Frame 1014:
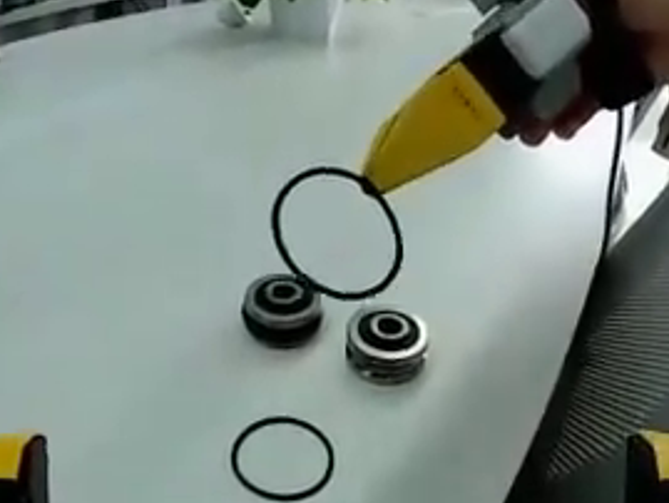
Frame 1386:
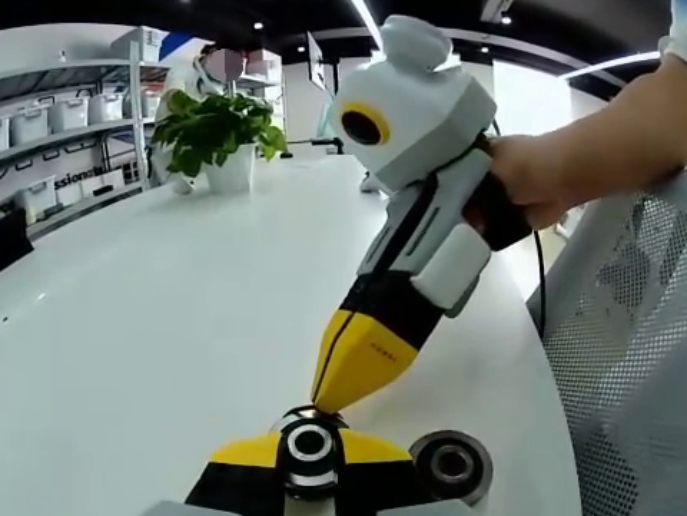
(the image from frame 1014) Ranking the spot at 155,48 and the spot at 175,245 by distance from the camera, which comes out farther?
The spot at 155,48.
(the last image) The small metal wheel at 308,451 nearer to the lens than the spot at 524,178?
Yes.
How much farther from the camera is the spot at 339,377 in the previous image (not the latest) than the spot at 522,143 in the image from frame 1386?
12 cm.
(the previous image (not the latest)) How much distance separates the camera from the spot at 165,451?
21 cm.
